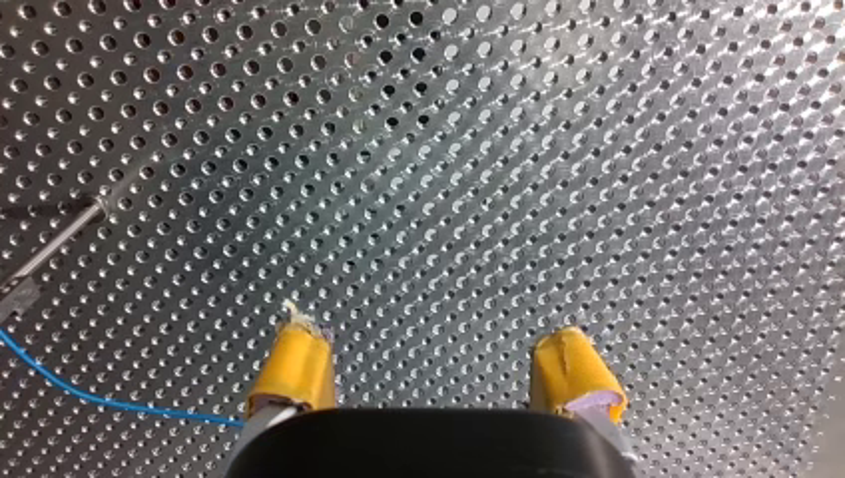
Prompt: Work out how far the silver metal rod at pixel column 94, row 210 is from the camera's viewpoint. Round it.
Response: 39 cm

